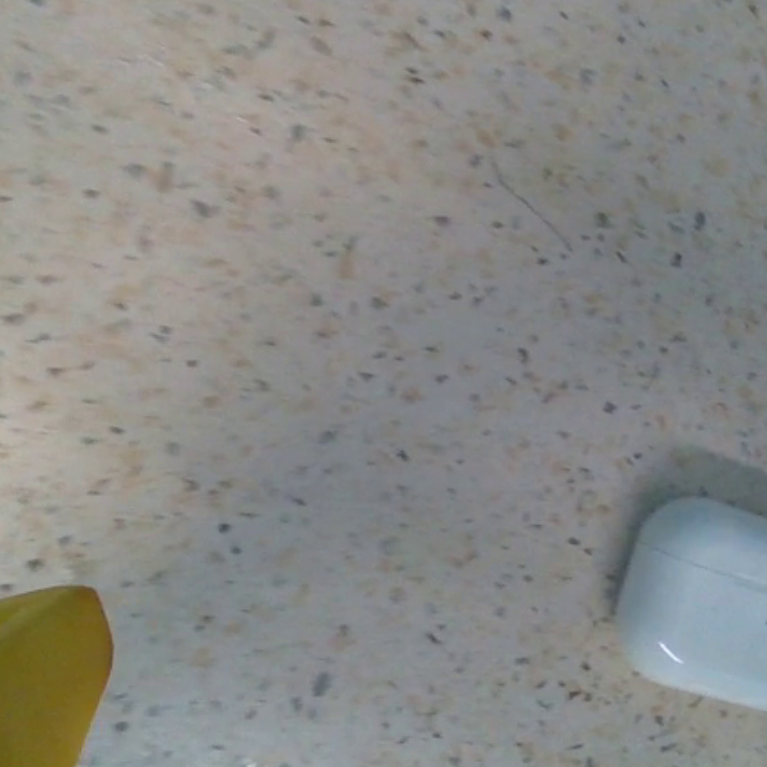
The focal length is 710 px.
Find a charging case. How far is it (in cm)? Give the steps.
Location: (726, 587)
Opposite edges: (704, 694), (762, 517)
Span in the image = sqrt((762 - 704)^2 + (694 - 517)^2) = 186 px
True span ≈ 4.3 cm
Distance from the camera = focal length * true span / span in the image = 710 * 4.3 / 186 = 16.4 cm
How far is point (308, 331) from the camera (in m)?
0.15
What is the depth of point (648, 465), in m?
0.17
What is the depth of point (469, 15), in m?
0.16
